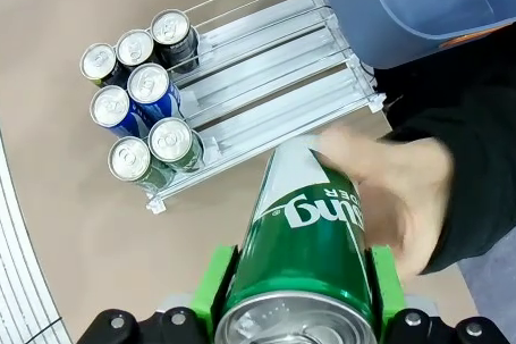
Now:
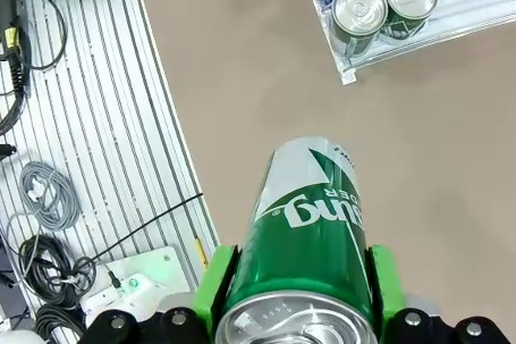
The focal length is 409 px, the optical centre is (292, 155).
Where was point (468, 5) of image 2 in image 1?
[260, 127]
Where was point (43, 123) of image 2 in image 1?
out of view
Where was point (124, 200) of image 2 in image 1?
[16, 317]
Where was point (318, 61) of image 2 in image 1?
[134, 196]
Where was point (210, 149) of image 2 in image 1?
[61, 274]
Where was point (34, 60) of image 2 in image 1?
out of view
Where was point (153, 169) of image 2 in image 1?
[35, 291]
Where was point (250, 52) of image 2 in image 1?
[83, 192]
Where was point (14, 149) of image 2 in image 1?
out of view
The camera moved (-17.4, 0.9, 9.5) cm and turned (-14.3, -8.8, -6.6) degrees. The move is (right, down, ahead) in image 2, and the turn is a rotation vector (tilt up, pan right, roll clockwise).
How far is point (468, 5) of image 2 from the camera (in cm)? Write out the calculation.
In image 1: (260, 127)
Lens distortion: too large to triangulate
Depth by eye ≈ 47.7 cm
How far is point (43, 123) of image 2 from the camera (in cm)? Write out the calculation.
In image 1: out of view, so can't triangulate
Depth by eye ≈ 69.3 cm
